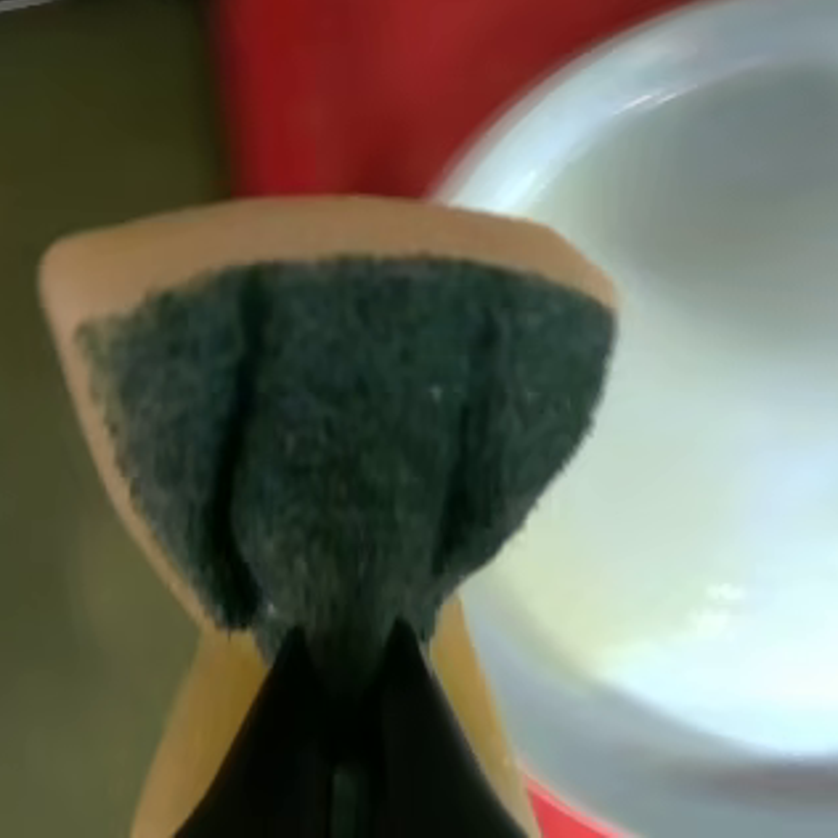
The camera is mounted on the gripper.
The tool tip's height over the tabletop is 11.2 cm.
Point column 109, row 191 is 0.0 cm above the tabletop.
